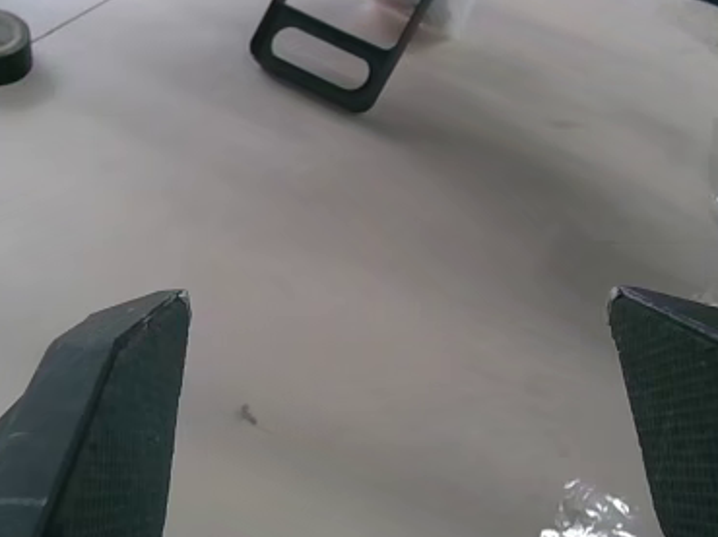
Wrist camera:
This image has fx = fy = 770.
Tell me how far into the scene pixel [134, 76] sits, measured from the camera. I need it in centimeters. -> around 39.0 centimeters
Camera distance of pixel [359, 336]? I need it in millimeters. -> around 290 millimeters
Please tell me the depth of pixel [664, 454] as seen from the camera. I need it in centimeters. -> around 8.7 centimeters
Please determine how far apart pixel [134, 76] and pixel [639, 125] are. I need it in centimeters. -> around 29.5 centimeters
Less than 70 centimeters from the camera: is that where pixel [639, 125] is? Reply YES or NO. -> YES
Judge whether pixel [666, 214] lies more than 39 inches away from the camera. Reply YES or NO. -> NO
